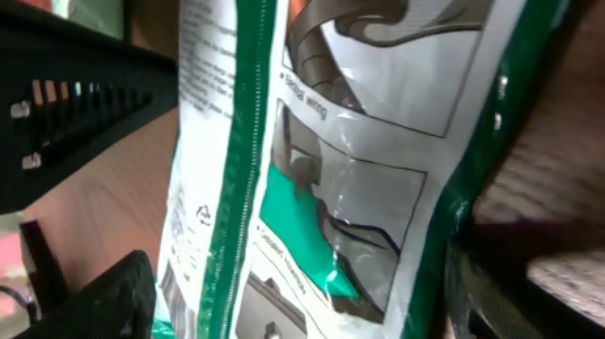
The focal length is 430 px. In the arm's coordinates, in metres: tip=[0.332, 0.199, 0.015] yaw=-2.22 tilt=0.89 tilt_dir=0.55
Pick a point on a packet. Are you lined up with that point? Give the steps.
Packet: at (373, 3)
Going straight down, the gripper lands at: (358, 252)
Offset right in the picture ≈ 0.004 m
Offset up in the picture ≈ 0.062 m
Picture right, in the arm's axes = (cos(yaw), sin(yaw)) = (cos(-2.22), sin(-2.22)) = (-0.605, -0.797)
Picture up, in the arm's axes = (-sin(yaw), cos(yaw)) = (0.797, -0.605)
Move = offset right × picture right + offset up × picture up = 0.004 × (-0.605, -0.797) + 0.062 × (0.797, -0.605) = (0.047, -0.041) m
Target = tip + move = (0.332, 0.199) + (0.047, -0.041) = (0.379, 0.158) m
Distance to move = √(0.047² + (-0.041)²) = 0.062 m
Lined up (within 0.02 m)? 0.062 ≥ 0.02, so no
